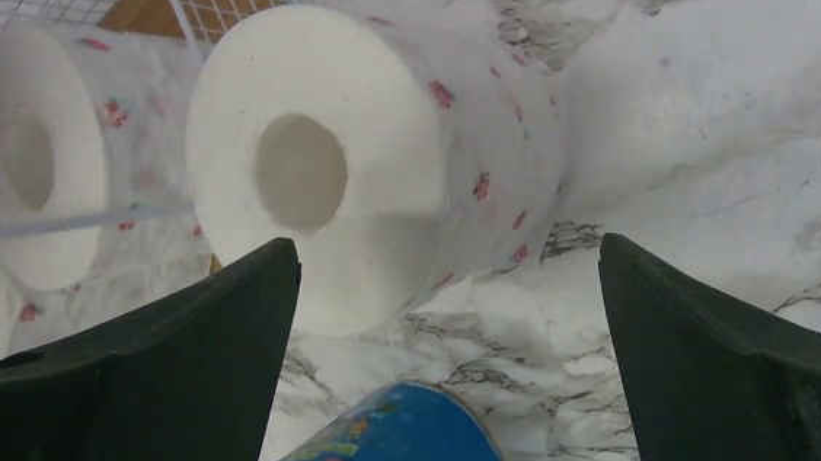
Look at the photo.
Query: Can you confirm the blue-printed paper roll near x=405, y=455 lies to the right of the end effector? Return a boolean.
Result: false
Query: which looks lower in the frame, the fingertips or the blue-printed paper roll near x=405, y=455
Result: the blue-printed paper roll near x=405, y=455
